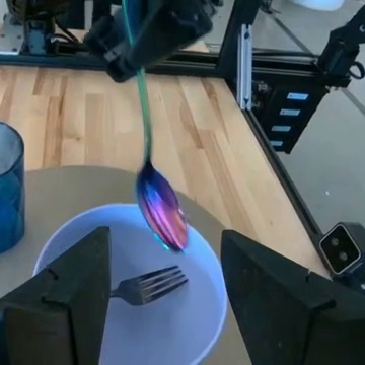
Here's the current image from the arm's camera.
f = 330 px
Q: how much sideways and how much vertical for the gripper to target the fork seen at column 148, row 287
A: Left 0.4cm, down 12.8cm
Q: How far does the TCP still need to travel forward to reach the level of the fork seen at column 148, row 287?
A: 14.4cm
